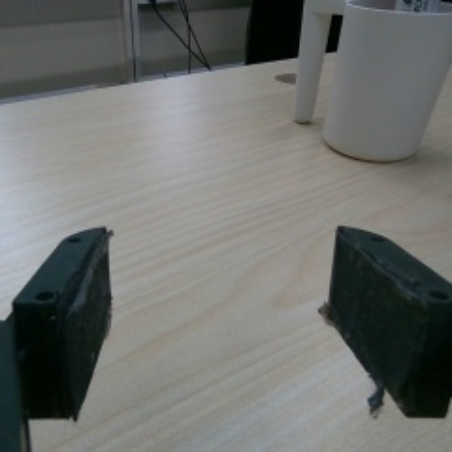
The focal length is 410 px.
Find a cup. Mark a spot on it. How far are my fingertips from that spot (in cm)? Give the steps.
Where the fingertips would meet: pixel (223, 253), depth ≈ 11.4 cm
Cup: pixel (390, 85), depth ≈ 26.0 cm
Ahead = object depth - fingertip depth = 26.0 - 11.4 = 14.6 cm
Right of the fingertips ≈ 12.0 cm
Down from the fingertips ≈ -9.8 cm
Total distance = √(ahead² + right² + down²) = √(14.6² + 12.0² + (-9.8)²) = 21.3 cm
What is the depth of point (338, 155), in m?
0.302
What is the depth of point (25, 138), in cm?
32.4
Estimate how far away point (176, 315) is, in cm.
17.2
